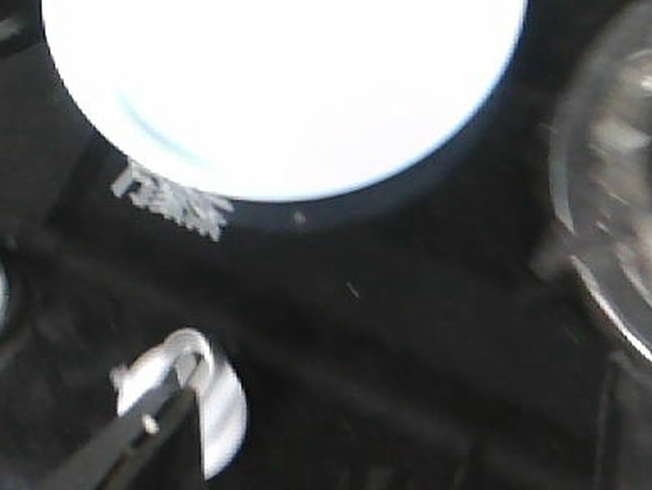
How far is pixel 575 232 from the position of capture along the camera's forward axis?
0.971 ft

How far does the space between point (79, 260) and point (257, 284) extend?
0.220 ft

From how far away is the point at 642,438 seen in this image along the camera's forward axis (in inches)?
3.76

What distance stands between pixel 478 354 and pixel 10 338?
0.169 metres

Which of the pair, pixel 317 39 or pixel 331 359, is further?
pixel 317 39

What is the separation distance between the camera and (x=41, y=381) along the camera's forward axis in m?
0.305

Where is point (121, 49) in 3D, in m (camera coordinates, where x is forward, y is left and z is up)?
(0.331, 0.080, 0.077)

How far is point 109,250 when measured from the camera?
1.033 feet

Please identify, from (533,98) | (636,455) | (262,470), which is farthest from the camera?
(533,98)

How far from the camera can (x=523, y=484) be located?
27.9 centimetres

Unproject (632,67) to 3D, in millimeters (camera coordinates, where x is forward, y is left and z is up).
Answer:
(303, -116, 67)

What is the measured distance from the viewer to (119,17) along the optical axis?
0.335m

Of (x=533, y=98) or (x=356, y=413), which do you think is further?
(x=533, y=98)

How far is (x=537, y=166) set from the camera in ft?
1.009

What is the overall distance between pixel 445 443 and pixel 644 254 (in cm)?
9.7

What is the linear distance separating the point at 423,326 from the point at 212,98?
0.392 ft

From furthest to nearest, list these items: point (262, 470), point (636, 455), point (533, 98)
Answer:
1. point (533, 98)
2. point (262, 470)
3. point (636, 455)

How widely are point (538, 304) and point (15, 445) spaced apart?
19.0cm

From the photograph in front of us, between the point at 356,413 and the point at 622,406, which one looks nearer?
the point at 622,406

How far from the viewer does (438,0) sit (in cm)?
31.9

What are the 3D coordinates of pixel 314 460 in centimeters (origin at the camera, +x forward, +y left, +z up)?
(28.8, 0.4, -7.4)

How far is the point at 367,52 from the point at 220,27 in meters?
0.060

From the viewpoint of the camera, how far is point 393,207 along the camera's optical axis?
1.014ft
